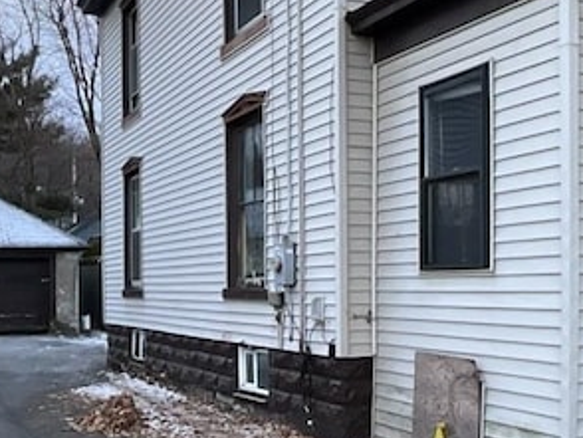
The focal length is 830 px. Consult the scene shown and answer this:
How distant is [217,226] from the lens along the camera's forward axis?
389 inches

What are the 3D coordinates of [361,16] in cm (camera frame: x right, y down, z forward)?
(58, -170, 730)

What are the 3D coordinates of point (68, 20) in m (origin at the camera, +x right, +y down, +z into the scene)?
(-8.93, -7.87, 33.54)

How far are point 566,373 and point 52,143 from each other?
32.1m

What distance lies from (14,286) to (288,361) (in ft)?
56.9

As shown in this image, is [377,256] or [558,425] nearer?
[558,425]

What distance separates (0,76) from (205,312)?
26110 millimetres

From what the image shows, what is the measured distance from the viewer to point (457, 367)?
248 inches

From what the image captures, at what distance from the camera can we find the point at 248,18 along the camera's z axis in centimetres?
940

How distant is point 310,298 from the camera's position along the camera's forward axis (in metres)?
7.73

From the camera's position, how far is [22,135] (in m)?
33.7

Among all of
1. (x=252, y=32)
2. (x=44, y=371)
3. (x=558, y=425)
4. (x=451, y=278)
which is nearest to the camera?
(x=558, y=425)

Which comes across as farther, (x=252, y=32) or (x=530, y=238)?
(x=252, y=32)

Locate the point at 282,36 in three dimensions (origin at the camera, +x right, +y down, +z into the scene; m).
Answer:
(-0.10, -1.78, 8.44)

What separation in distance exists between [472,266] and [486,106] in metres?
1.16

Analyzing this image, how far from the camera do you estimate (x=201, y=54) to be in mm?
10506

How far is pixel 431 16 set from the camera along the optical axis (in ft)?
22.5

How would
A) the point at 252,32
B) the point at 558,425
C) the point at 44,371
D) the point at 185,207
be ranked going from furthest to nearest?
the point at 44,371
the point at 185,207
the point at 252,32
the point at 558,425

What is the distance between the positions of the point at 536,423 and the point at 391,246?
218 cm

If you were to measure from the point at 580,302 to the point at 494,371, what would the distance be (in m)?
0.88

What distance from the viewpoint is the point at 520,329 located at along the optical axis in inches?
225

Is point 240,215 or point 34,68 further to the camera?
point 34,68

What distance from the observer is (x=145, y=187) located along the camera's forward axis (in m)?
12.8
